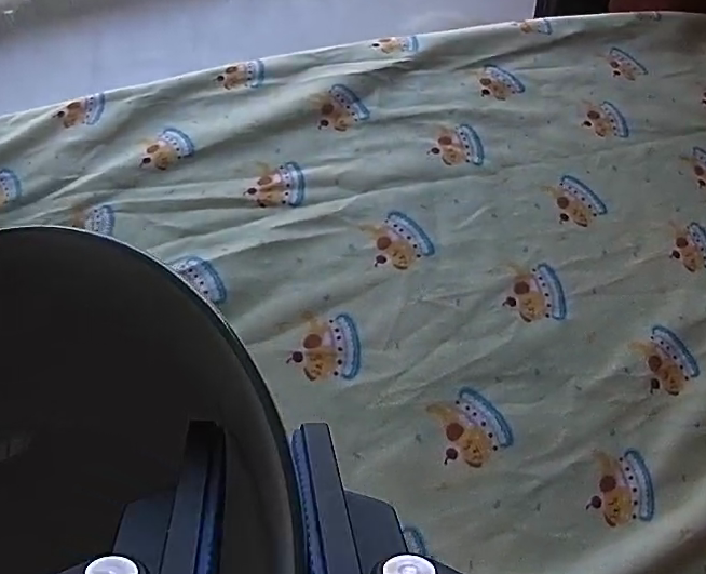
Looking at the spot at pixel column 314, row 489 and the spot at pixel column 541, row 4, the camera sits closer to the spot at pixel column 314, row 489.
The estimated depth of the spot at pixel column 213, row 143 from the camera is 414 mm.
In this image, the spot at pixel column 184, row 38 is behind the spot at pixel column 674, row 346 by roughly 304 mm.
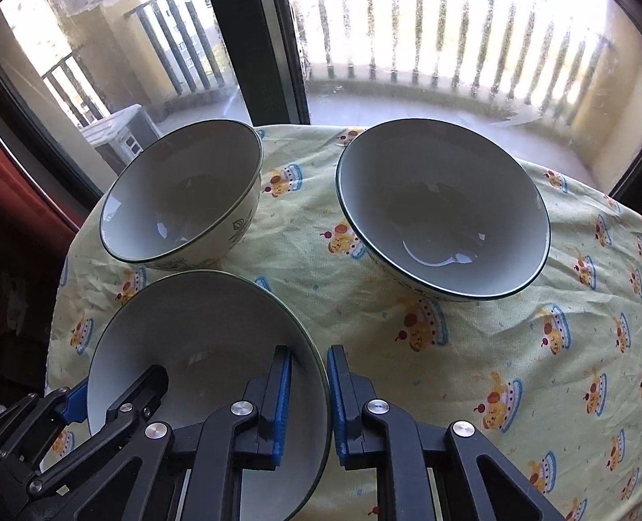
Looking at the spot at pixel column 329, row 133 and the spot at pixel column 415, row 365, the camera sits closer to the spot at pixel column 415, row 365.
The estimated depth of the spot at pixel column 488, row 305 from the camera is 172 mm.
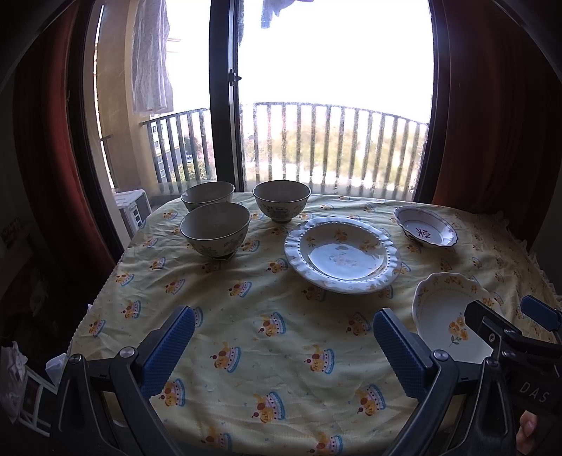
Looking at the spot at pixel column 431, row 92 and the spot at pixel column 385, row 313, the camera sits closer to the spot at pixel column 385, row 313.
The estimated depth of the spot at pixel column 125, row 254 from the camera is 380 mm.
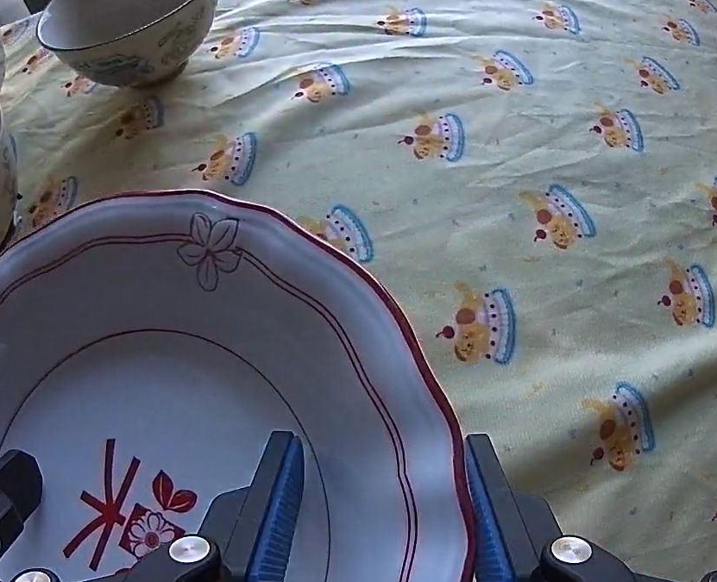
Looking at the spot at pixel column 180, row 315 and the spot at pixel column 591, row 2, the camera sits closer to the spot at pixel column 180, row 315.
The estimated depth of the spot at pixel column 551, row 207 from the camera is 267 mm.
